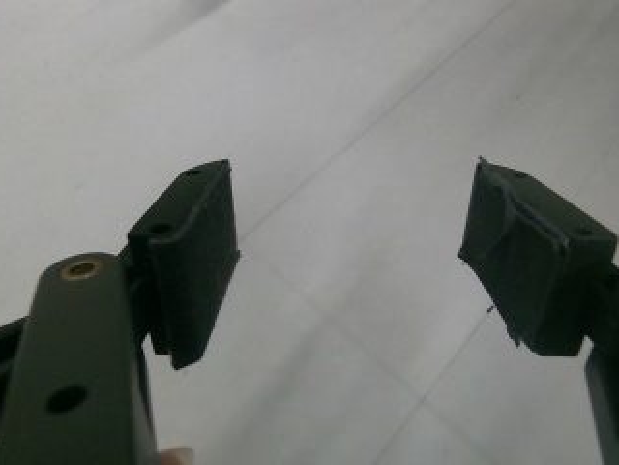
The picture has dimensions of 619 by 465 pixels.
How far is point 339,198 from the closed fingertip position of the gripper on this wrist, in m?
0.08

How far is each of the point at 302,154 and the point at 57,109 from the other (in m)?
0.14

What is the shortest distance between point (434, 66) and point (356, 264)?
0.411 ft

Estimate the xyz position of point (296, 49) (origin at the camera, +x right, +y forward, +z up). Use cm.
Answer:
(-0.7, 23.8, 10.4)

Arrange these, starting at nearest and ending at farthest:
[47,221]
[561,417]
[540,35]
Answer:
[561,417] < [47,221] < [540,35]

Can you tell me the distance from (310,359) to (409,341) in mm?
36

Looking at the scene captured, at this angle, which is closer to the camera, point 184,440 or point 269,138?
point 184,440

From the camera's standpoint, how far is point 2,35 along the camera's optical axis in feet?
0.88

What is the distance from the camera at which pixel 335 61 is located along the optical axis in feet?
0.75

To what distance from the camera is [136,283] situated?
8.0 cm

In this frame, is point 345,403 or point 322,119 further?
point 322,119

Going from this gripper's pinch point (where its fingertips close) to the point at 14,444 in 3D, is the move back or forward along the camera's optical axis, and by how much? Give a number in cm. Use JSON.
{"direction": "back", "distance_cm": 6.1}

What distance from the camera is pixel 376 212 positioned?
0.18 m

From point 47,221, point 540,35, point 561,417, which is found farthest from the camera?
point 540,35

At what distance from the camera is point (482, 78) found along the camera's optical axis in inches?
8.45

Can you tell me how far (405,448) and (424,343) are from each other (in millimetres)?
35

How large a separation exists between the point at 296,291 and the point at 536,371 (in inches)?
3.48

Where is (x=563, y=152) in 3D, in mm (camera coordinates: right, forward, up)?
(116, 187, 37)

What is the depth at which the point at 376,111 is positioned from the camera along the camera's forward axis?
208mm

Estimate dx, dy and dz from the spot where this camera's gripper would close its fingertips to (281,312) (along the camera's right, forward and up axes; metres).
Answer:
(-0.019, 0.050, -0.035)

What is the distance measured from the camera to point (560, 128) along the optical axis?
0.635 feet

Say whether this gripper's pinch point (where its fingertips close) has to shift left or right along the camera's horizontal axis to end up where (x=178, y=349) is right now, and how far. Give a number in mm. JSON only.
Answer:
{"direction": "left", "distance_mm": 35}

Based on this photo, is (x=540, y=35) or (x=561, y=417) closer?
(x=561, y=417)

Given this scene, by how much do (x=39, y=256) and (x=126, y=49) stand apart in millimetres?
138

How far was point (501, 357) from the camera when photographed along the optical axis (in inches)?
5.62

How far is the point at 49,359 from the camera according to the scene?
5.7 centimetres

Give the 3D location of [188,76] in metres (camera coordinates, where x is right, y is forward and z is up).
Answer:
(-0.066, 0.233, 0.086)
